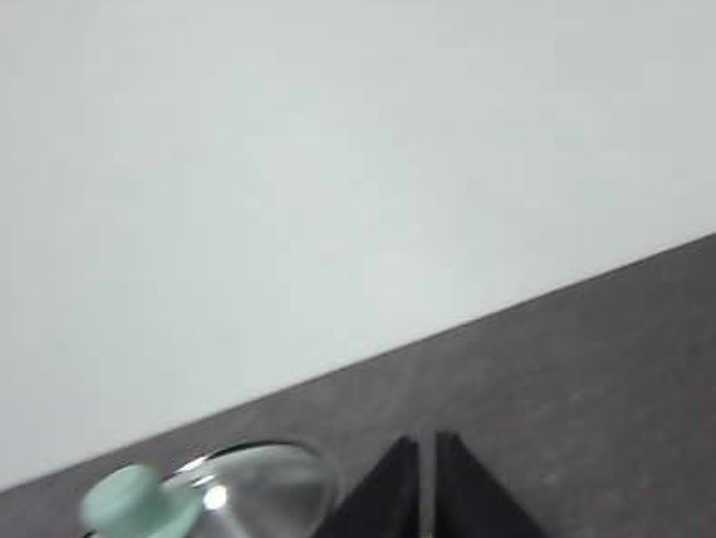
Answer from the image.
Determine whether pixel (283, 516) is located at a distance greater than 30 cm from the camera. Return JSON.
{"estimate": true}
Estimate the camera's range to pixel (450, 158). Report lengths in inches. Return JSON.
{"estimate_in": 29.2}
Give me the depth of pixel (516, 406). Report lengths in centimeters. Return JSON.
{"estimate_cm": 61.4}
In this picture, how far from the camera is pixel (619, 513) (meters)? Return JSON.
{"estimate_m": 0.459}
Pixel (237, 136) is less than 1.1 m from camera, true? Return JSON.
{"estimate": true}
